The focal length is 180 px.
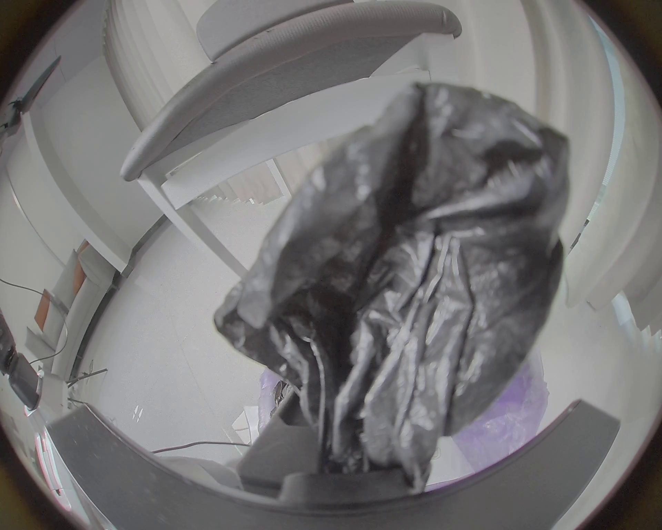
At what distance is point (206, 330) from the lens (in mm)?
518

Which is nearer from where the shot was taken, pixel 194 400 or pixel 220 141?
pixel 220 141

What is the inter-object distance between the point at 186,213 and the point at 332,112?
0.733 feet

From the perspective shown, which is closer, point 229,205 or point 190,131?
point 190,131

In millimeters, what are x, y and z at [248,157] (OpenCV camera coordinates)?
(-74, -97, 135)

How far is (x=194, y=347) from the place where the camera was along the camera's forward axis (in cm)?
48.3

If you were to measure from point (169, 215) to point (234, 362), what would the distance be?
405 millimetres

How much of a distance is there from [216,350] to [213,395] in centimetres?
13.8

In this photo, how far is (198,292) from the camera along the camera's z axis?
2.184ft

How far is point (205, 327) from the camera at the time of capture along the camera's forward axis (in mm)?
528

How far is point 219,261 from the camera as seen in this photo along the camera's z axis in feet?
0.884

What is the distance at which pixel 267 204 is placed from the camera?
3.136 feet

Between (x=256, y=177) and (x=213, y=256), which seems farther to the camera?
(x=256, y=177)

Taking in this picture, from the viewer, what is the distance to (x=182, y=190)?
0.154 metres

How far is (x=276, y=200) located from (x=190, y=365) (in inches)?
33.83

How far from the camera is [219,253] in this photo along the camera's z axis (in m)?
0.264

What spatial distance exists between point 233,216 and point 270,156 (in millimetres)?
1091

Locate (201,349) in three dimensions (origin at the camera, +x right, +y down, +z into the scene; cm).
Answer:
(-42.3, 27.3, 47.2)

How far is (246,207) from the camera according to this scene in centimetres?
107.4

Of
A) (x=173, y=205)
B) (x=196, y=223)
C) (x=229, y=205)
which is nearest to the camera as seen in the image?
(x=173, y=205)

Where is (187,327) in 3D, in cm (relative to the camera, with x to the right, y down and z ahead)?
(-55.7, 23.7, 55.3)

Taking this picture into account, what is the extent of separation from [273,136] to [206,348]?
0.620 m

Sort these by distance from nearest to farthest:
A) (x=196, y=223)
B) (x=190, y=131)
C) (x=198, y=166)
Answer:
1. (x=190, y=131)
2. (x=198, y=166)
3. (x=196, y=223)
